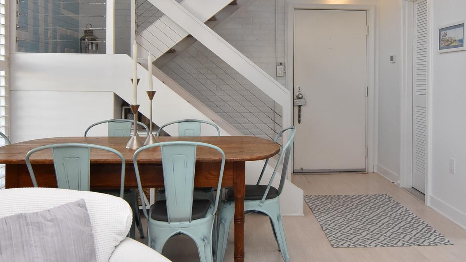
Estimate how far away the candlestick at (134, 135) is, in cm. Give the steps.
Edges: (137, 104), (131, 149)
Real span ≈ 27.6 cm
Span in the image = √((137 − 131)² + (149 − 104)²) = 45 px
Focal length ≈ 420 px
Distance from the camera = focal length × real span / span in the image = 420 × 27.6 / 45 = 257.6 cm
